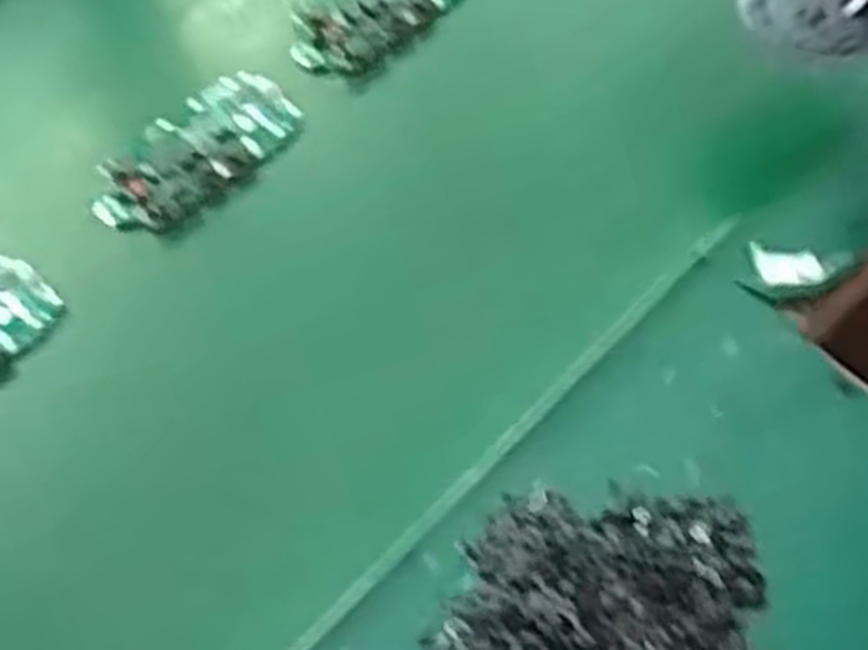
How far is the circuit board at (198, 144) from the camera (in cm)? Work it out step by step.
Endpoints: (103, 225), (285, 94)
Actual size ≈ 10.2 cm
Apparent size = √((285 - 103)² + (225 - 94)²) = 224 px
Focal length ≈ 1160 px
Distance from the camera = focal length × actual size / apparent size = 1160 × 10.2 / 224 = 52.8 cm
